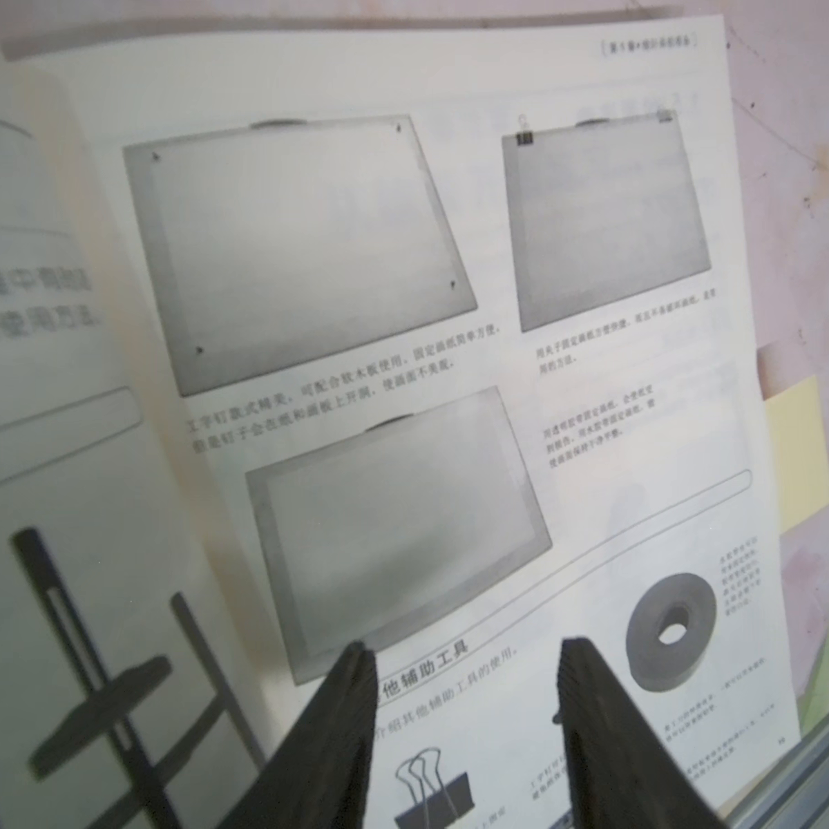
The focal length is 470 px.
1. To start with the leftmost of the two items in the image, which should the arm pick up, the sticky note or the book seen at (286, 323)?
the book
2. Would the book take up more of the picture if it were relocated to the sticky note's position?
no
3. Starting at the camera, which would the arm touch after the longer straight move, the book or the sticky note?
the sticky note
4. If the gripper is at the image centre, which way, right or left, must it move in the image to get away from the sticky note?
left
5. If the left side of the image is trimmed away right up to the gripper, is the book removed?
yes
